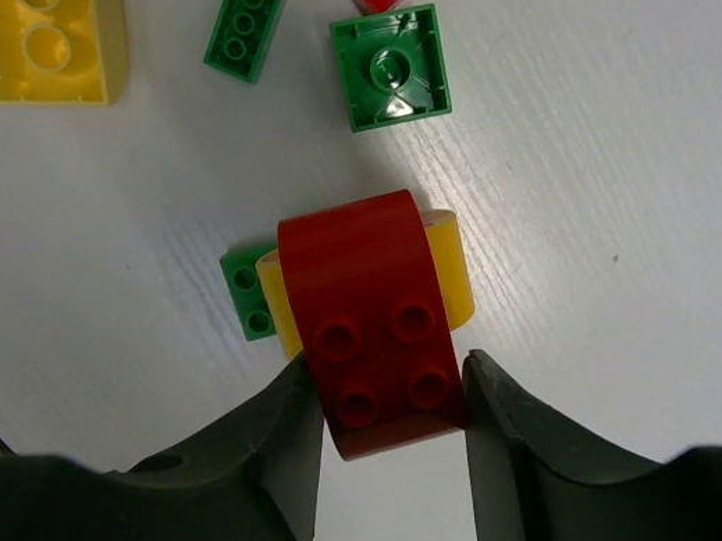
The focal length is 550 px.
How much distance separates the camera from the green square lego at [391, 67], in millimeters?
165

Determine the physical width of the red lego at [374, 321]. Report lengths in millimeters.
33

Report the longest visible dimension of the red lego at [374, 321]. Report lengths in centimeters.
6

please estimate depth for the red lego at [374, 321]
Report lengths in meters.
0.12

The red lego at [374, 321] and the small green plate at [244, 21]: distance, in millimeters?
109

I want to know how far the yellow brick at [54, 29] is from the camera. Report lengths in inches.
6

